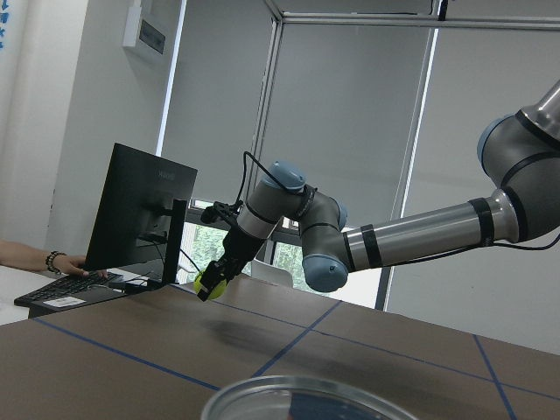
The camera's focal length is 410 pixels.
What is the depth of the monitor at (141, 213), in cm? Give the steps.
Real size ≈ 31.1 cm
Opposite edges: (131, 264), (153, 155)
Apparent size = sqrt((153 - 131)^2 + (264 - 155)^2) = 111 px
Depth = focal length * real size / apparent size = 410 * 31.1 / 111 = 114.9 cm
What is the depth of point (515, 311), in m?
2.139
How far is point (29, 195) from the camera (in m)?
2.046
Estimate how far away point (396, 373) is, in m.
0.760
